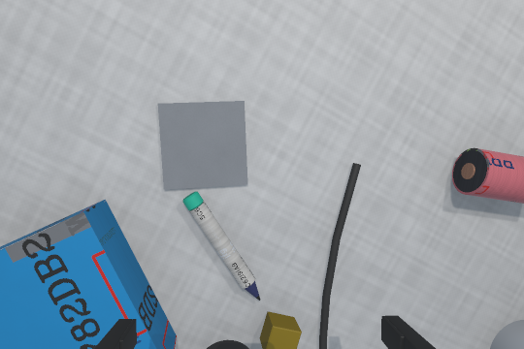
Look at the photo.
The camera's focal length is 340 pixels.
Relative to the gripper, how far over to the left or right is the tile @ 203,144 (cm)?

Left by 3.2 centimetres.

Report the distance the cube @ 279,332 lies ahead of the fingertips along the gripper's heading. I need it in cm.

8.5 centimetres.

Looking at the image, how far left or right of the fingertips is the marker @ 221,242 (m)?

Left by 0.019 metres.

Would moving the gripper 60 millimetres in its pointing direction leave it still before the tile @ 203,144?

Yes.

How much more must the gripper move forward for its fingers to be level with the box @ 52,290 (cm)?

5.0 centimetres.

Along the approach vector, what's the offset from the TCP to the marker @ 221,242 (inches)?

3.5 inches.

